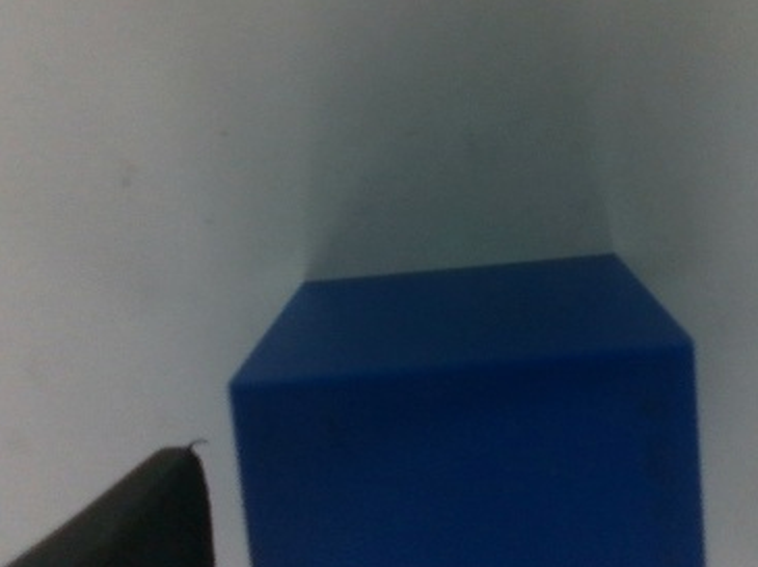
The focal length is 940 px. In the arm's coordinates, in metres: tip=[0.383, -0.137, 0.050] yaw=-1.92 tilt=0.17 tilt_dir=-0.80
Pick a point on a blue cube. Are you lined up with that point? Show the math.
Blue cube: at (468, 455)
Spot straight below the gripper: (493, 513)
Error right in the picture ≈ -0.004 m
Error up in the picture ≈ 0.013 m
Picture right, in the arm's axes = (cos(yaw), sin(yaw)) = (cos(-1.92), sin(-1.92)) = (-0.342, -0.940)
Picture up, in the arm's axes = (-sin(yaw), cos(yaw)) = (0.940, -0.342)
Move = error right × picture right + error up × picture up = -0.004 × (-0.342, -0.940) + 0.013 × (0.940, -0.342) = (0.014, -0.001) m
New position = tip + move = (0.383, -0.137) + (0.014, -0.001) = (0.397, -0.138) m
Distance to move = √(0.014² + (-0.001)²) = 0.014 m
Lined up (within 0.02 m)? 0.014 < 0.02, so yes
